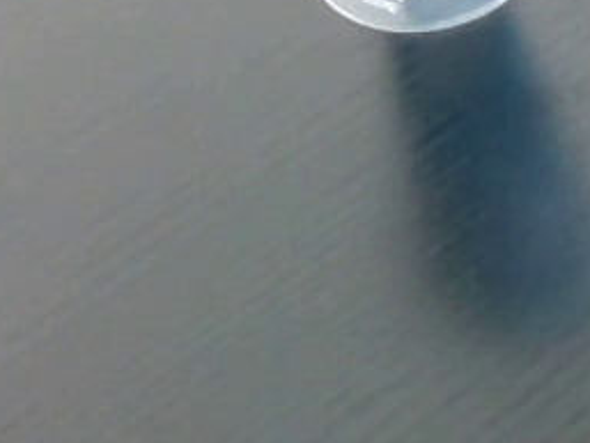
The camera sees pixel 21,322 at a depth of 26.6 cm.
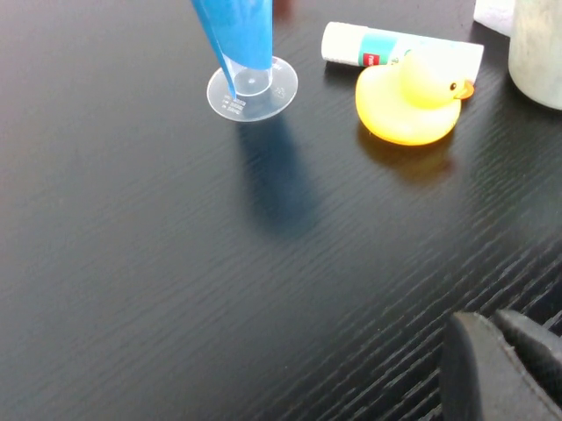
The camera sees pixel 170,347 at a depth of 21.7 cm.
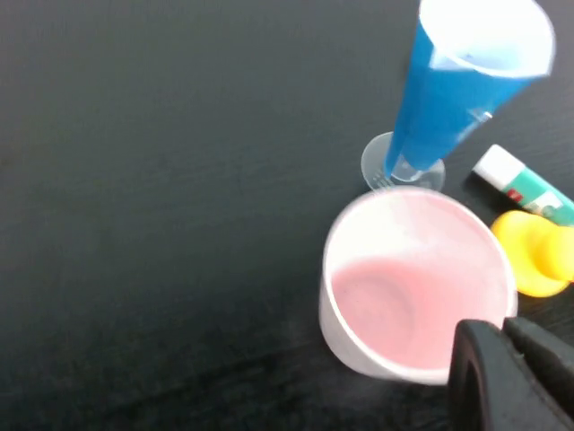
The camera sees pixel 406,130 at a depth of 28.2 cm.
